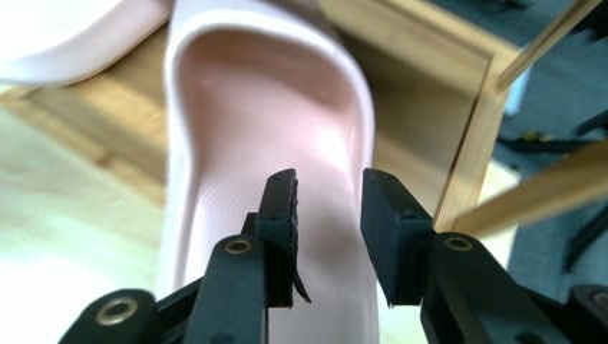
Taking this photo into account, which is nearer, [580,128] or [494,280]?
[494,280]

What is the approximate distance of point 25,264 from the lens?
303 mm

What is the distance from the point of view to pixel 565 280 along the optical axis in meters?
1.139

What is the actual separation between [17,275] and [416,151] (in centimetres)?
37.8

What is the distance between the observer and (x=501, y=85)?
0.797 ft

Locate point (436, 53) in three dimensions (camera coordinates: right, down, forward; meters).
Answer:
(0.107, -0.095, 0.250)

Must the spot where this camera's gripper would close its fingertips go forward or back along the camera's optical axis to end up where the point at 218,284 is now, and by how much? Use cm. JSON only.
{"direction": "back", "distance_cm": 5.3}

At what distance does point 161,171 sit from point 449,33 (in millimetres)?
325

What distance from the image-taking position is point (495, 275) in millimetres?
60

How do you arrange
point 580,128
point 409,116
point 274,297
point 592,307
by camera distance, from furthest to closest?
point 580,128 → point 409,116 → point 274,297 → point 592,307

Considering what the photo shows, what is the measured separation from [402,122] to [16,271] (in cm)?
37.8

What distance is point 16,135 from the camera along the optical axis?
0.356 meters

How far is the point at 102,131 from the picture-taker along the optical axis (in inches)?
14.56

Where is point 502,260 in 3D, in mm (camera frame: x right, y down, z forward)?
(245, 109, 382)

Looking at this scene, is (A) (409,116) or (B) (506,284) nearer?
(B) (506,284)

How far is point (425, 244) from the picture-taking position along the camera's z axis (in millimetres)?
75

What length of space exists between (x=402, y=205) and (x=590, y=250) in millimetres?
1589

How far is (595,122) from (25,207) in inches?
95.43

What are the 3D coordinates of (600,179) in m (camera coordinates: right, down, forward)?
(0.100, 0.003, 0.105)

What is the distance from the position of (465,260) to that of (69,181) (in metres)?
0.404

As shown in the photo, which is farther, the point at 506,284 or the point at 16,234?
the point at 16,234

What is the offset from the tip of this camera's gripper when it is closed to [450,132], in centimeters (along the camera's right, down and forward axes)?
(9.3, -3.4, 10.2)

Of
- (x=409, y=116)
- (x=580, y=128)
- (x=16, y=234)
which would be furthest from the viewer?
(x=580, y=128)

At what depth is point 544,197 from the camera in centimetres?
12.1

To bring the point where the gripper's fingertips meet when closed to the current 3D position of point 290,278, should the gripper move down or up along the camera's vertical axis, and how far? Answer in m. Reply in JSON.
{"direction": "down", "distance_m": 0.020}

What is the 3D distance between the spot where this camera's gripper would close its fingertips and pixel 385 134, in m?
0.108

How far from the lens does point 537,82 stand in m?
1.820
